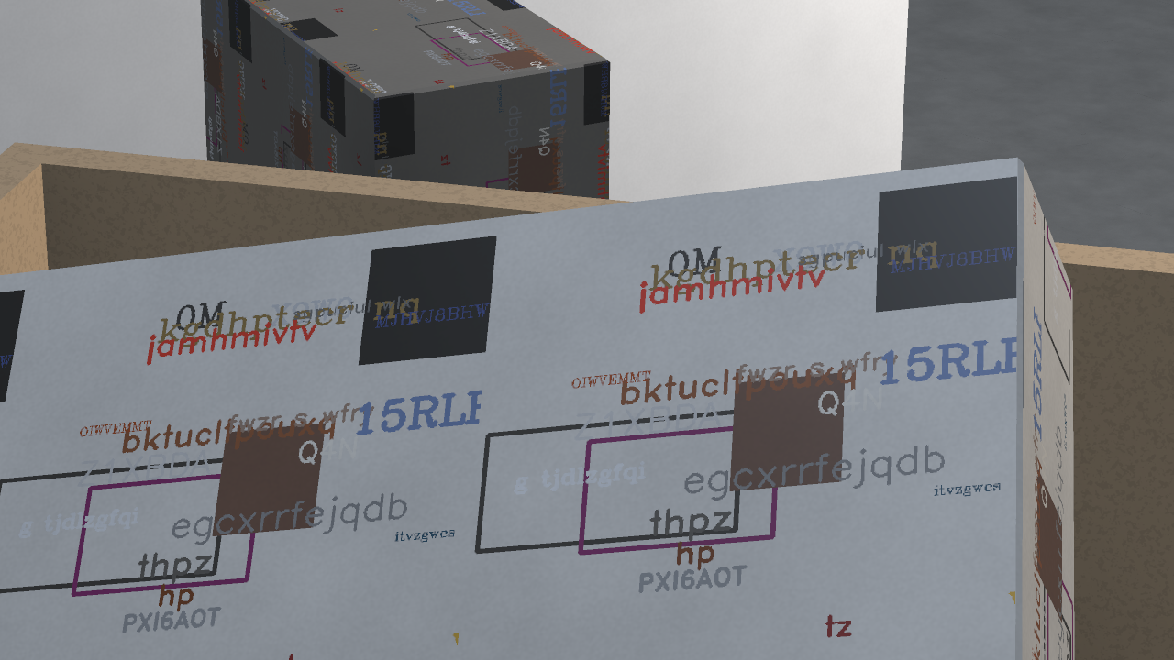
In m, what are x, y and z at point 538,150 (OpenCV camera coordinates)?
(-0.011, -0.040, 0.734)

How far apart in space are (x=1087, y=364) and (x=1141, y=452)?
22 millimetres

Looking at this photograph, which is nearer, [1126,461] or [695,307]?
[695,307]

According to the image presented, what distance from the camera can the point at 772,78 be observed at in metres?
1.002

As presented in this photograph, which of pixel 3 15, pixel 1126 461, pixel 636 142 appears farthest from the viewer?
pixel 636 142

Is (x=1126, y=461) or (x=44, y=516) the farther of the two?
(x=1126, y=461)

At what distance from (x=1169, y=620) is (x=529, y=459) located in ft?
0.682

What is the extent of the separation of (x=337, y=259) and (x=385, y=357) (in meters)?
0.023

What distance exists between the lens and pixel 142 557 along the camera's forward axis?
0.530 metres

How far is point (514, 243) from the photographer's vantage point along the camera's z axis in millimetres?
538

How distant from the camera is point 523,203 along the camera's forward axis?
676 mm

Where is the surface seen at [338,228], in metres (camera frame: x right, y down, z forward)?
(-0.052, -0.021, 0.685)

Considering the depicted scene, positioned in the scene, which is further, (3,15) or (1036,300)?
(3,15)

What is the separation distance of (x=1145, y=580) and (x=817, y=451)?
0.192 meters

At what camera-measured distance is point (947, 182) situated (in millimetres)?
516

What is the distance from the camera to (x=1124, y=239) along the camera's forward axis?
3.050 meters

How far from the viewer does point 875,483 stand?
1.621 ft

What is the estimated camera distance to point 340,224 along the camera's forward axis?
684 millimetres

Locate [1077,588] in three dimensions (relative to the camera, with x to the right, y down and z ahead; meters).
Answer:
(0.101, 0.053, 0.677)

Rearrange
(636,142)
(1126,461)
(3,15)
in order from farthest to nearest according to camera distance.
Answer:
(636,142) → (3,15) → (1126,461)

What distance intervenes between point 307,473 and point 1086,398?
0.643 ft

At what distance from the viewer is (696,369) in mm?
514

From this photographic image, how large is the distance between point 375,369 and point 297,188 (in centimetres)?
15.6
